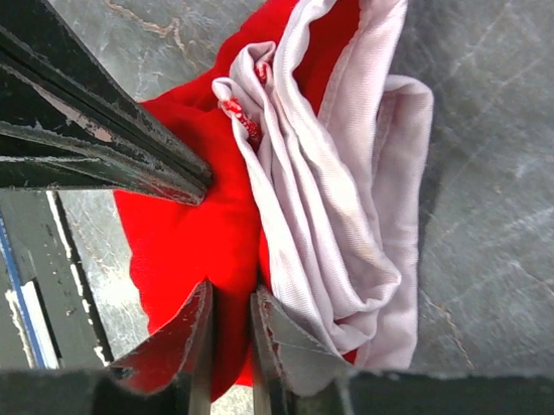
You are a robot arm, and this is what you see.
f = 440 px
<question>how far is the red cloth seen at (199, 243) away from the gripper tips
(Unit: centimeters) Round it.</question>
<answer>approx 2 centimeters</answer>
